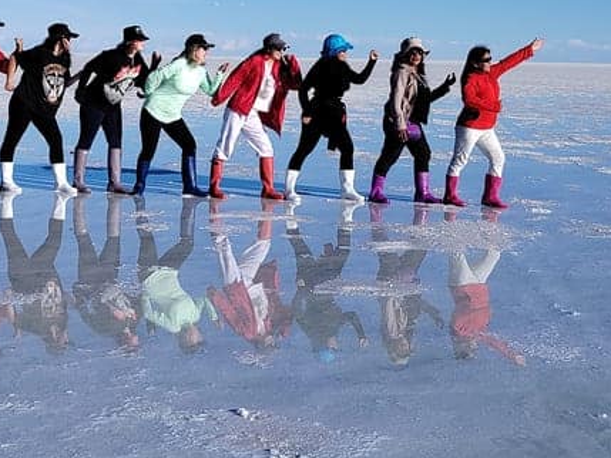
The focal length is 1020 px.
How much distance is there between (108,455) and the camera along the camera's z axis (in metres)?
3.84

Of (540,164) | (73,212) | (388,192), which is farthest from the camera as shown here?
(540,164)

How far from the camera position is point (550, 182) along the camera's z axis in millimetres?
12584

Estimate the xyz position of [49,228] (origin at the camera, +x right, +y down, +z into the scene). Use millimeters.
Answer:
(-2212, -5, 8652)

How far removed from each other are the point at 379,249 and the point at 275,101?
342cm

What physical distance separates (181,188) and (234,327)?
5923mm

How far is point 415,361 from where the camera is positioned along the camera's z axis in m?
5.25

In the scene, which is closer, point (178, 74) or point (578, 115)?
point (178, 74)

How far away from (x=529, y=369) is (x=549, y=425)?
0.77 meters

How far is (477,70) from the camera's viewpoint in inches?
420

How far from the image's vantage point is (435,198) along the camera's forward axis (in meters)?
11.2

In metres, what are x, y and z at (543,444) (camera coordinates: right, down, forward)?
(0.94, 0.86, 4.26)

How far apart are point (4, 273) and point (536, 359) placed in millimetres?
3499

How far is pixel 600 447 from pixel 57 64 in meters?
7.88

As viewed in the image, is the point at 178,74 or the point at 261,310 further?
the point at 178,74

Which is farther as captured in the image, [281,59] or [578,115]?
[578,115]

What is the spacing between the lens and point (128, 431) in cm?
408

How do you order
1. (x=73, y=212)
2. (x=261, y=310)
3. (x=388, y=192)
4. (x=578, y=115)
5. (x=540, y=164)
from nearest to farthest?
(x=261, y=310)
(x=73, y=212)
(x=388, y=192)
(x=540, y=164)
(x=578, y=115)

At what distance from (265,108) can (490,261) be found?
402cm

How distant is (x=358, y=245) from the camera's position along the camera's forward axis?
844cm

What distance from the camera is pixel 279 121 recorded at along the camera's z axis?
1125 cm

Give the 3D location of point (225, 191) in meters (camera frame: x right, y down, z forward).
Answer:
(-0.90, -0.43, 11.48)

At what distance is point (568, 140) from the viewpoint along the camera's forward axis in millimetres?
18279
